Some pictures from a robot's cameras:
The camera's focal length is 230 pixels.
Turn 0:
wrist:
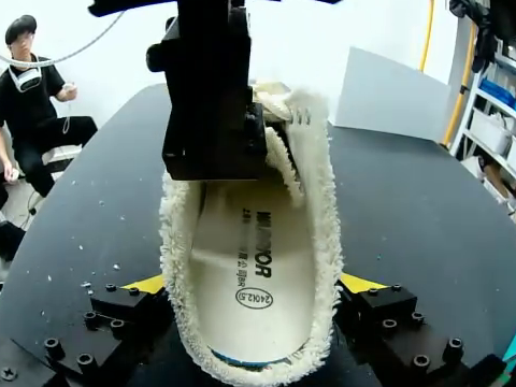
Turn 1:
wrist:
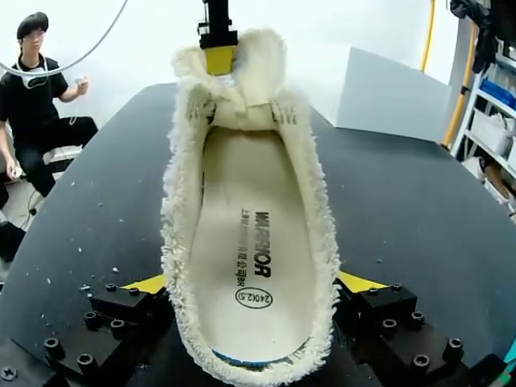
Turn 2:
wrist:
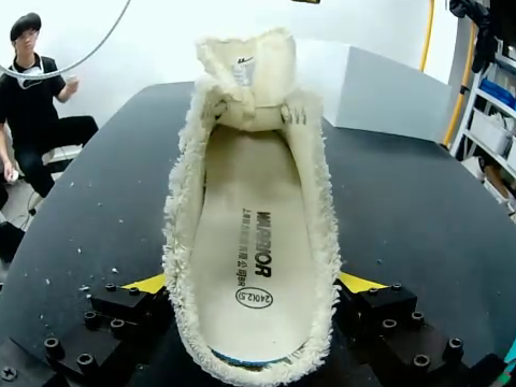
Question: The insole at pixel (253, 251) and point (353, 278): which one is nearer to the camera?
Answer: point (353, 278)

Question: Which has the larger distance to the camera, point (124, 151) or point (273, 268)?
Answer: point (124, 151)

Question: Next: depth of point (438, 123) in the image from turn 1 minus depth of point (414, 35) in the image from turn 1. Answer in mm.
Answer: approx. -742 mm

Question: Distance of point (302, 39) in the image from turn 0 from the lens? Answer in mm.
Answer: approx. 1190 mm

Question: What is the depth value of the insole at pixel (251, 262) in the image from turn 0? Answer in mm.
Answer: approx. 113 mm

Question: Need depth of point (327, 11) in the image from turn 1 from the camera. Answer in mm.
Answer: approx. 1061 mm

